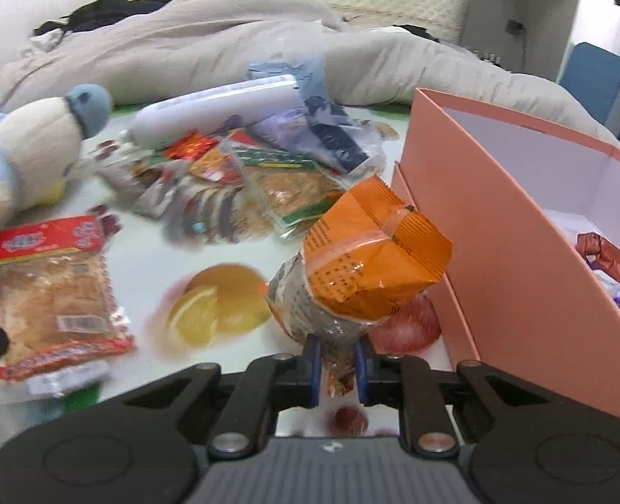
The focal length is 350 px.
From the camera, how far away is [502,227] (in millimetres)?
162

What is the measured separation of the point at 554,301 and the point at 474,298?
0.231 feet

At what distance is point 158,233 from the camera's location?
0.29 m

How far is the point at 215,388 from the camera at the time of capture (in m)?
0.09

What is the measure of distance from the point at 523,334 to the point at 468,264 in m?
0.07

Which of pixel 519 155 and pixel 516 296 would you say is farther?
pixel 519 155

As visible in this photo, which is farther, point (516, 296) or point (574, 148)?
point (574, 148)

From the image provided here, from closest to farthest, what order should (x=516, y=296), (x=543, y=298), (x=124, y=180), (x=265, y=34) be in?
(x=543, y=298) < (x=516, y=296) < (x=124, y=180) < (x=265, y=34)

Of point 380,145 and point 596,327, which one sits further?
point 380,145

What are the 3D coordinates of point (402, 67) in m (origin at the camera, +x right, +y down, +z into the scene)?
(0.167, -0.344, 0.575)

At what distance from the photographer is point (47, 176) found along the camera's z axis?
0.891 feet

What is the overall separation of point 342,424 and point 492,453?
0.460 feet

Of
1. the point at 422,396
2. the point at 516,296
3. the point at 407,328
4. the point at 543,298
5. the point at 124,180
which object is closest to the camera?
the point at 422,396

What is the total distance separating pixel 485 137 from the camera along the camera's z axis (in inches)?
13.18

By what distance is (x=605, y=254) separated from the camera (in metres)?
0.28

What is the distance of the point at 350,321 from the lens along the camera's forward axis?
0.403 ft

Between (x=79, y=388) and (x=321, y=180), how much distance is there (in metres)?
0.28

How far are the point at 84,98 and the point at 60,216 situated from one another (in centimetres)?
13.0

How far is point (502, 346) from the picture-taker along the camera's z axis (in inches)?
6.07

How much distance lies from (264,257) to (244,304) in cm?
5.1

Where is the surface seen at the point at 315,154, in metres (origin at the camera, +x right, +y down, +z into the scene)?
(0.006, -0.110, 0.386)

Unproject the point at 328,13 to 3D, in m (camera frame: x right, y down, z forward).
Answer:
(0.038, -0.624, 0.765)

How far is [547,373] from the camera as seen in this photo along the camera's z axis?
0.384ft
